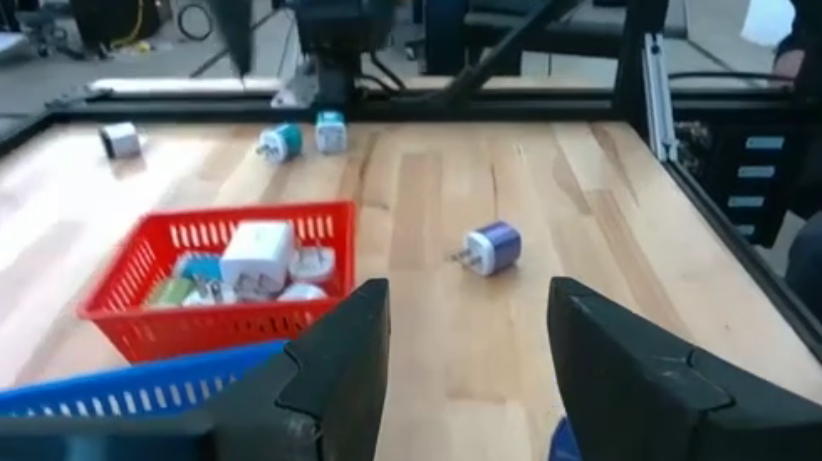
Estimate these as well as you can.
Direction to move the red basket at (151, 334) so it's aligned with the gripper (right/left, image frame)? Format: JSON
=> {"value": "right"}
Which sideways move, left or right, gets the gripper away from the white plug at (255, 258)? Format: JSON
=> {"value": "right"}
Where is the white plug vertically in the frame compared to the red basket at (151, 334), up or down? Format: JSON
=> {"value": "up"}
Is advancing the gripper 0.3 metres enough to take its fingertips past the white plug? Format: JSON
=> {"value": true}
